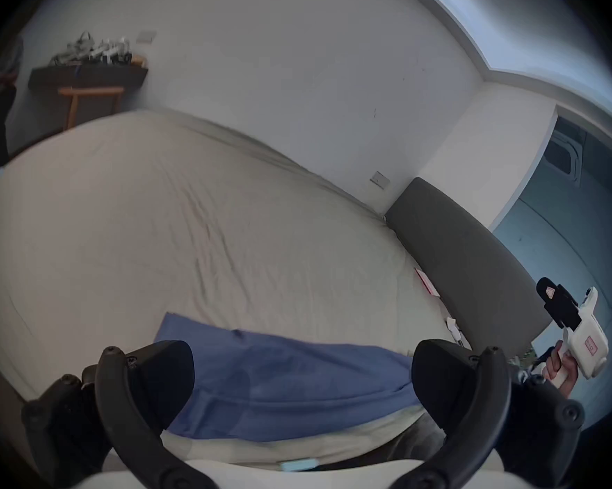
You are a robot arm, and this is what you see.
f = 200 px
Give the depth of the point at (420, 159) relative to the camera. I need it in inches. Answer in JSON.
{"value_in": 54}
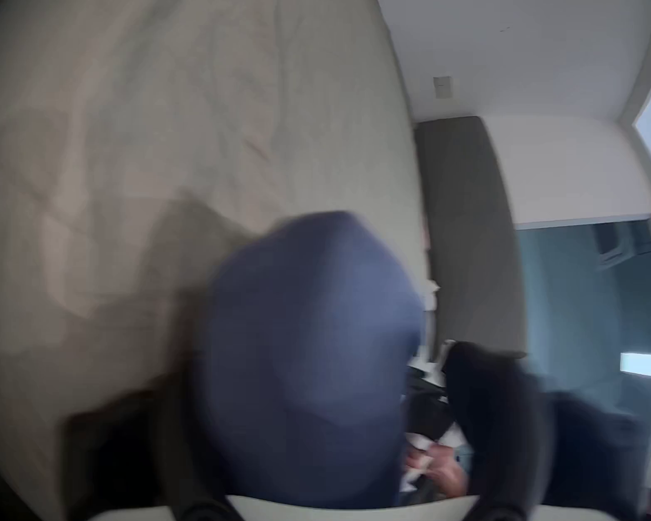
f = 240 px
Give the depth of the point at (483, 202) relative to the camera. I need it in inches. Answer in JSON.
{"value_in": 41}
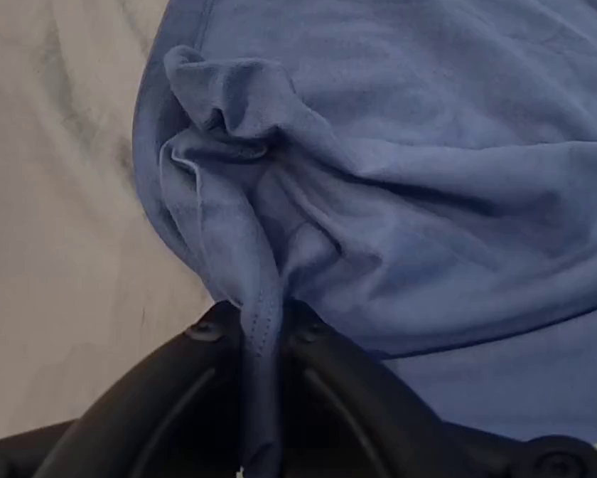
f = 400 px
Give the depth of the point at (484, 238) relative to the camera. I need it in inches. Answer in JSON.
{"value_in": 5}
